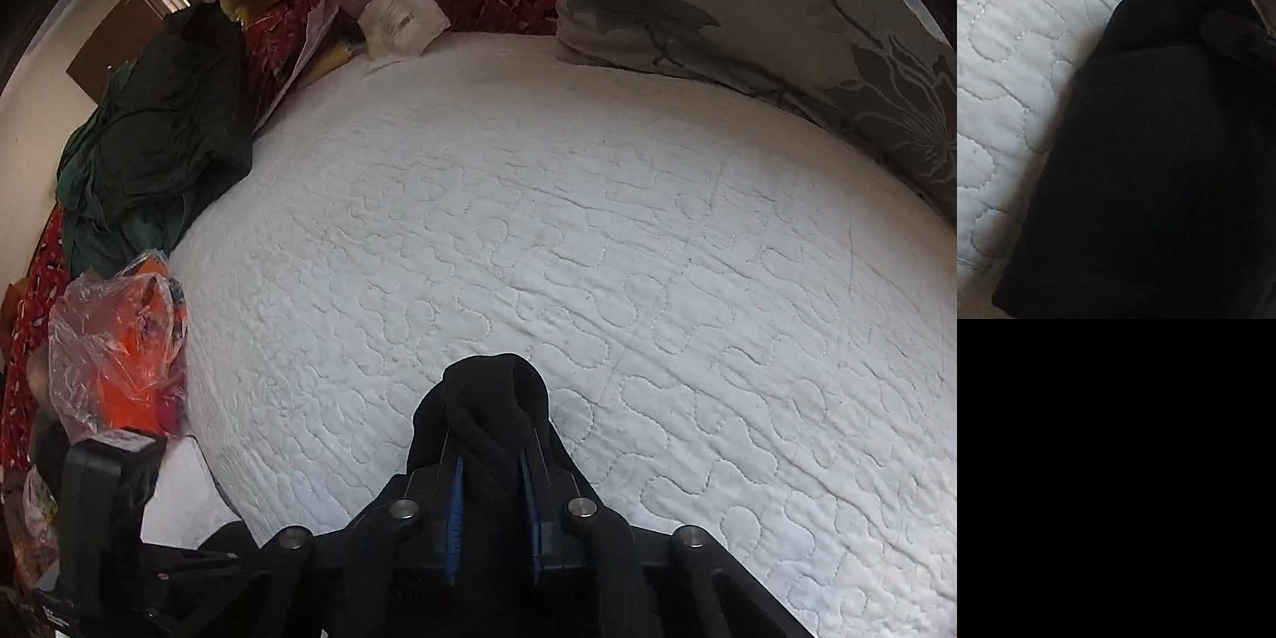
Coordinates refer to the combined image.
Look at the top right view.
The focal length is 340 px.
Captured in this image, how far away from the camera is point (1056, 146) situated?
11.8 cm

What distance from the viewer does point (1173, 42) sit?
0.13 meters

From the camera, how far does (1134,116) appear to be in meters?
0.12

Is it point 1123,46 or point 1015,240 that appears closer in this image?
point 1015,240

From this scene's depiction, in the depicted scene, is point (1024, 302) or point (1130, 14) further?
point (1130, 14)

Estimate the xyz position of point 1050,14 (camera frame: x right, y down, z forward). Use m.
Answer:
(-0.022, -0.058, 0.125)

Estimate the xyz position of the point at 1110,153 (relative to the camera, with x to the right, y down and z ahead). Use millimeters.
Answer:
(-2, -2, 113)

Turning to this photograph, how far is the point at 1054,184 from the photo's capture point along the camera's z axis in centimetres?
11.1

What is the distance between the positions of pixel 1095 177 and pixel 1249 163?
0.06 m

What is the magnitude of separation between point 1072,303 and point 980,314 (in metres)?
0.03

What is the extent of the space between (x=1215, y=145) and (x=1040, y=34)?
74 millimetres

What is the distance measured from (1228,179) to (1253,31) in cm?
5.9

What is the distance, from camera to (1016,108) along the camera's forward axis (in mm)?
110

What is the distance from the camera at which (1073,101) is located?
0.410ft

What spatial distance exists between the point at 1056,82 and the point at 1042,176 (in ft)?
0.12

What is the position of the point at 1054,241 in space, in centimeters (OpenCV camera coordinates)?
(-2.0, 2.7, 10.7)

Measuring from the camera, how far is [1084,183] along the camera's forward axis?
0.11 m

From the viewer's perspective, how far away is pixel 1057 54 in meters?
0.13

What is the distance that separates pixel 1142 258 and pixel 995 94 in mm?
73

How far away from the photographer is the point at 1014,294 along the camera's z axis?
0.339 ft
